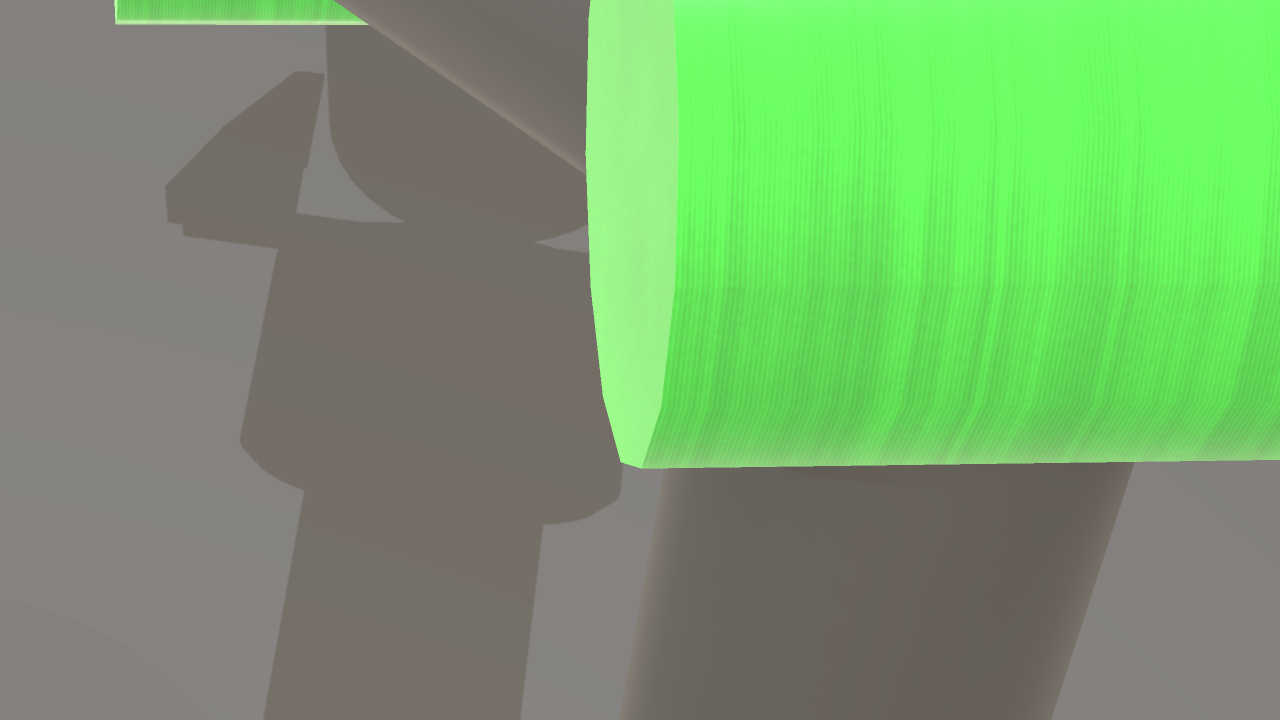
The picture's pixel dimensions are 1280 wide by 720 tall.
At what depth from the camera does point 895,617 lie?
457 millimetres

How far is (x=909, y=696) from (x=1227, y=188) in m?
0.090

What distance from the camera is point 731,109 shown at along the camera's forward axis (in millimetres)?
396

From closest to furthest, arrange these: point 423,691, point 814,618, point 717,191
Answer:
1. point 717,191
2. point 814,618
3. point 423,691

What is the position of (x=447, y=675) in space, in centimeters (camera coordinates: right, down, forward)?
(-4.3, 7.0, 90.6)

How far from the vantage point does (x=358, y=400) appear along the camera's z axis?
951 mm

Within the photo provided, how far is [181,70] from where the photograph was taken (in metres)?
1.009

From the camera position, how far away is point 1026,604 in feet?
1.511

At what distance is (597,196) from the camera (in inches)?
17.88

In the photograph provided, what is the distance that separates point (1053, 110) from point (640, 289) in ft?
0.161

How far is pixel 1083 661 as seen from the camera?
3.042 ft

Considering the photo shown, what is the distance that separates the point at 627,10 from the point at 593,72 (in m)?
0.028

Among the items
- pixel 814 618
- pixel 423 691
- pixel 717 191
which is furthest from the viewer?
pixel 423 691

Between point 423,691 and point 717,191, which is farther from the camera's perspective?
point 423,691

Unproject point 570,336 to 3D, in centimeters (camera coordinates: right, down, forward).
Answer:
(-1.7, -0.6, 97.0)

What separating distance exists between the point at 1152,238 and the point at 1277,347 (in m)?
0.020

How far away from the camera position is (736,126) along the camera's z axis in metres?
0.395

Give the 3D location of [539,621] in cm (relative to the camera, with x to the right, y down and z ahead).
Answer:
(-2.3, 5.9, 91.8)

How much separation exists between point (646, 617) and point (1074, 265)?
112mm

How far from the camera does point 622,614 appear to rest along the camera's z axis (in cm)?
92.1

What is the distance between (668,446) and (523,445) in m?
0.532

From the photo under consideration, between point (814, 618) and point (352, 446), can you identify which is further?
point (352, 446)

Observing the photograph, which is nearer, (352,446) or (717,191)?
(717,191)
